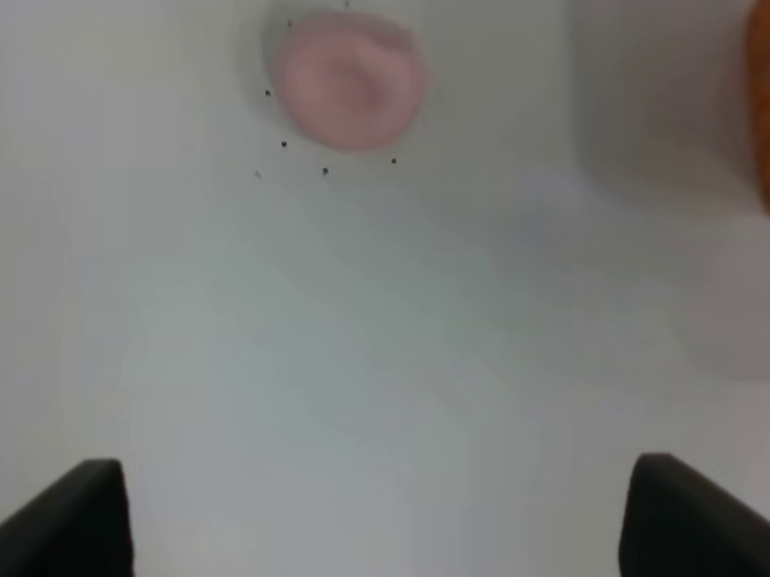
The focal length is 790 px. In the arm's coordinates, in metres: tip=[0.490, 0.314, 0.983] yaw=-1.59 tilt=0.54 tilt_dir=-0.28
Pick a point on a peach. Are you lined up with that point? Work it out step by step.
Peach: at (348, 78)
Going straight down, the gripper lands at: (281, 447)
Error right in the image ≈ 0.034 m
Error up in the image ≈ 0.185 m
Image right, in the arm's axes = (cos(yaw), sin(yaw)) = (cos(-1.59), sin(-1.59)) = (-0.019, -1.000)
Image up, in the arm's axes = (-sin(yaw), cos(yaw)) = (1.000, -0.019)
Move = error right × image right + error up × image up = 0.034 × (-0.019, -1.000) + 0.185 × (1.000, -0.019) = (0.184, -0.038) m
Target = tip + move = (0.490, 0.314) + (0.184, -0.038) = (0.674, 0.276) m
Distance to move = √(0.184² + (-0.038)²) = 0.188 m
Lined up (within 0.02 m)? 0.188 ≥ 0.02, so no
